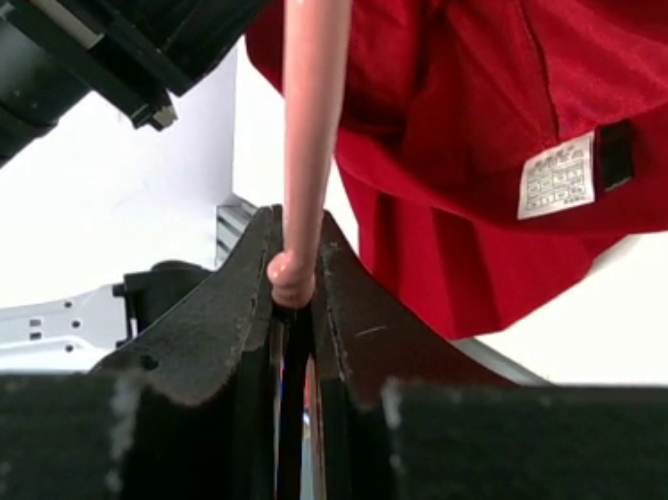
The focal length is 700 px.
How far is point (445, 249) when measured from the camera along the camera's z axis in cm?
36.7

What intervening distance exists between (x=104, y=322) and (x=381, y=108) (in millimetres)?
316

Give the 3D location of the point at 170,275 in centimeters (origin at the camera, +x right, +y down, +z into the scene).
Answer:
(-13.4, 2.1, 56.9)

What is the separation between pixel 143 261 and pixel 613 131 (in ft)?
2.25

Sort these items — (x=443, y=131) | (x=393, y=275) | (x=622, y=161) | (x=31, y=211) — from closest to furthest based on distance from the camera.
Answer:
(x=622, y=161), (x=443, y=131), (x=393, y=275), (x=31, y=211)

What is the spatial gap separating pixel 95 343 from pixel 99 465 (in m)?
0.54

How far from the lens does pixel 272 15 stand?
0.32 metres

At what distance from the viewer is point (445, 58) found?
0.33 meters

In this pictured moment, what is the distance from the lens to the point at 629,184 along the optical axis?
0.24 metres

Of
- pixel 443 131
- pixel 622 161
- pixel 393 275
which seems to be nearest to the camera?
pixel 622 161

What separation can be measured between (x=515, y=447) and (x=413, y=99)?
30.2 centimetres

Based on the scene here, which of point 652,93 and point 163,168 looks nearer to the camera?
point 652,93

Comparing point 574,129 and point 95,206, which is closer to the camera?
point 574,129

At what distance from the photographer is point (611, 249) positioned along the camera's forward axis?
28.5 centimetres

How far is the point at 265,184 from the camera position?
75.3cm

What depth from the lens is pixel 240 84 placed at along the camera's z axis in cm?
82.8

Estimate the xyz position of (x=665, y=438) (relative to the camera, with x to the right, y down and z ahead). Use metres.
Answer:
(0.017, 0.009, 0.036)

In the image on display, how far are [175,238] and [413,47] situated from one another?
59.3 centimetres

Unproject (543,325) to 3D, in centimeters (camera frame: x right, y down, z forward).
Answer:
(9.5, 3.4, 32.5)

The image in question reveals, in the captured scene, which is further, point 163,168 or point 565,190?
point 163,168

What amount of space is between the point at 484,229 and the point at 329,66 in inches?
11.38

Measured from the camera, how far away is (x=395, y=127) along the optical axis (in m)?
0.33

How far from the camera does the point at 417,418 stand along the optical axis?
0.04 m
